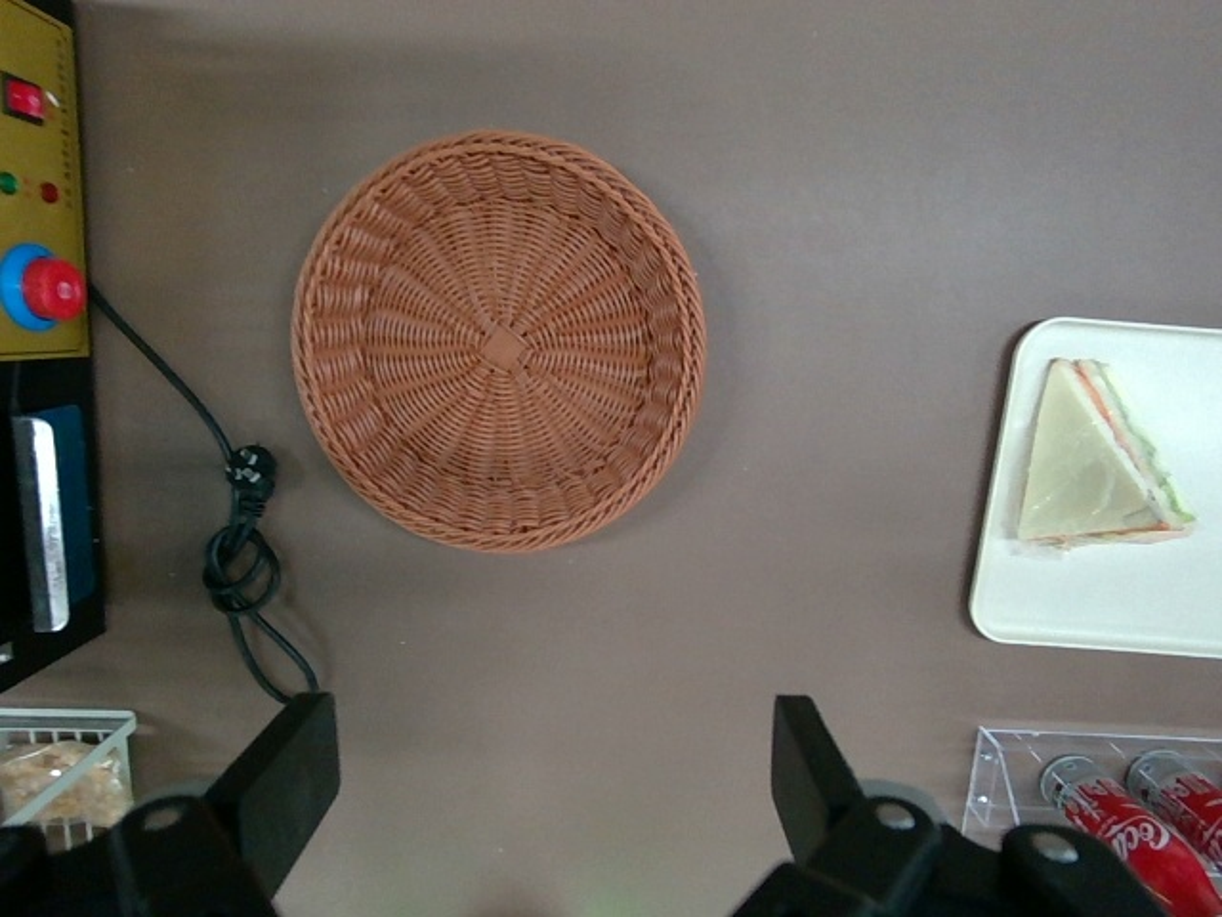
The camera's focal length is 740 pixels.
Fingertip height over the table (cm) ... 43.2
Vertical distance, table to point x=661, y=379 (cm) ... 3.4
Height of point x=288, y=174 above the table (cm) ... 0.0
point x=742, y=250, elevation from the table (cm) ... 0.0
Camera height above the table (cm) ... 58.2
